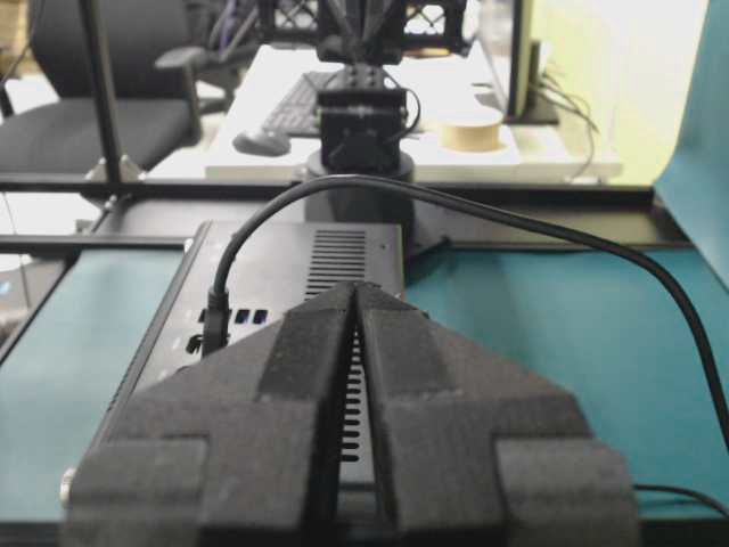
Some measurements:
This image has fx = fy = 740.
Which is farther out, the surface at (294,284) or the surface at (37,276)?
The surface at (37,276)

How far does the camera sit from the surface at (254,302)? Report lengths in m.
0.347 m

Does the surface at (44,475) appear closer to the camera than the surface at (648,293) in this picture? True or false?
True

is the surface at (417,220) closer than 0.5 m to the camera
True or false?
False

